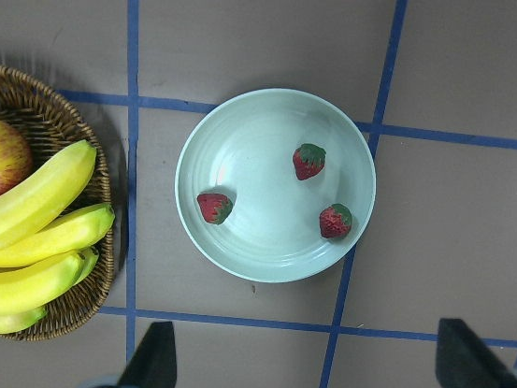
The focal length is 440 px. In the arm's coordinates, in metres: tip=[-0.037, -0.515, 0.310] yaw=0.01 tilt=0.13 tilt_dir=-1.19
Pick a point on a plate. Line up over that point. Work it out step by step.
Plate: pixel (266, 140)
Spot straight below the gripper: (277, 166)
Error right in the image ~ -0.010 m
Error up in the image ~ 0.026 m
Image right, in the arm's axes = (cos(yaw), sin(yaw)) = (cos(0.01), sin(0.01)) = (1.000, 0.010)
Image up, in the arm's axes = (-sin(yaw), cos(yaw)) = (-0.010, 1.000)
Move = error right * image right + error up * image up = -0.010 * (1.000, 0.010) + 0.026 * (-0.010, 1.000) = (-0.010, 0.026) m
New position = tip + move = (-0.037, -0.515) + (-0.010, 0.026) = (-0.047, -0.489) m
Length of the move = sqrt((-0.010)**2 + 0.026**2) = 0.028 m
Lined up already (within 0.02 m)? 0.028 >= 0.02, so no
